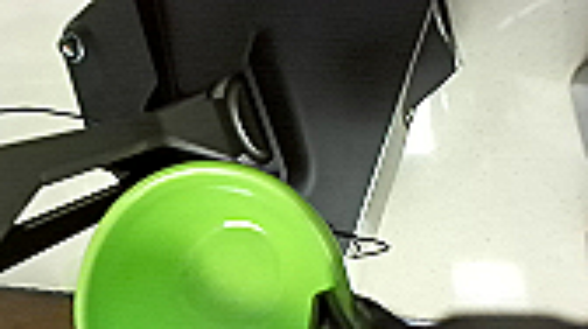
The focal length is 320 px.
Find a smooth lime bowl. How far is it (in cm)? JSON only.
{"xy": [211, 257], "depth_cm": 17.9}
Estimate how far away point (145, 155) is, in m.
0.324
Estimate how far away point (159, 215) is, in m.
0.167
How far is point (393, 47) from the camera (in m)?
0.372
